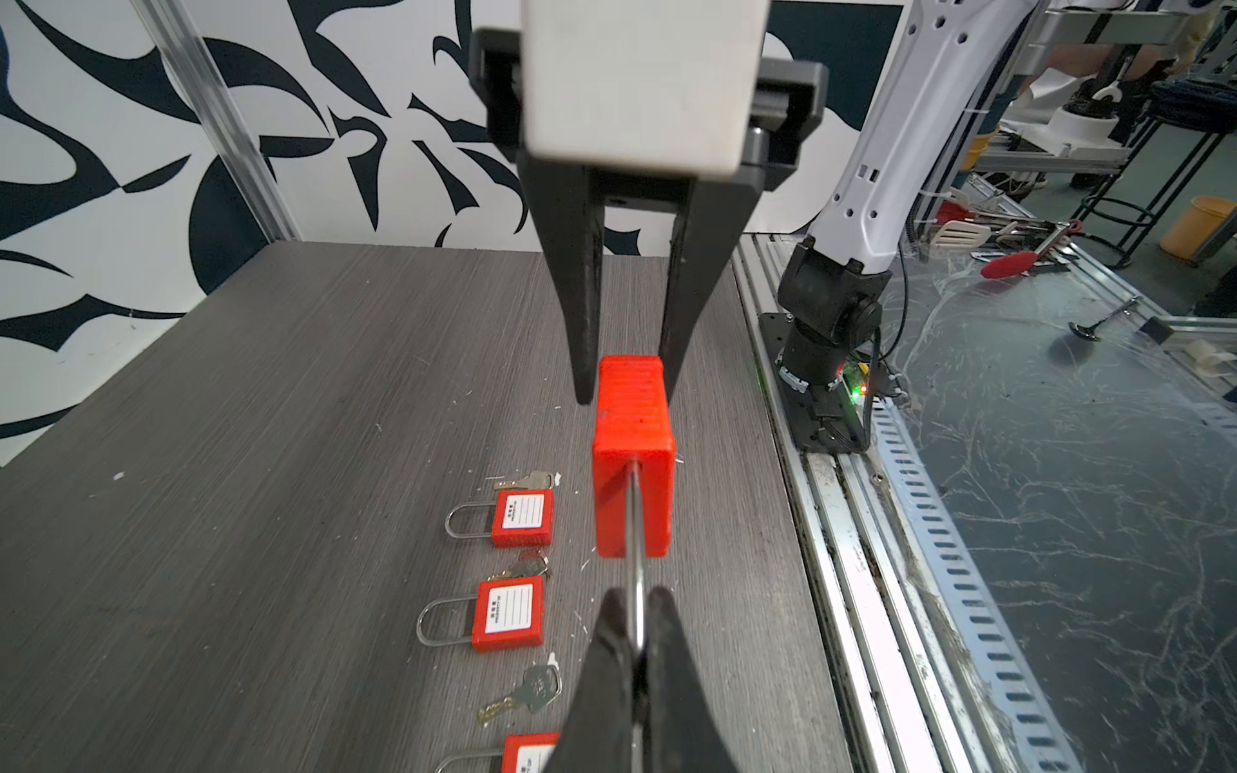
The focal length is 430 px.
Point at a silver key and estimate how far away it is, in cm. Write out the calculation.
Location: (538, 478)
Edge pixels: (494, 482), (552, 479)
Apparent span = √((552 − 494)² + (482 − 479)²) = 58 px
Real span ≈ 5.2 cm
Depth = focal length × real span / apparent span = 430 × 5.2 / 58 = 38.6 cm
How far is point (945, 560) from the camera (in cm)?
35.2
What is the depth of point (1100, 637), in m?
0.314
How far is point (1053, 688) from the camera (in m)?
0.292
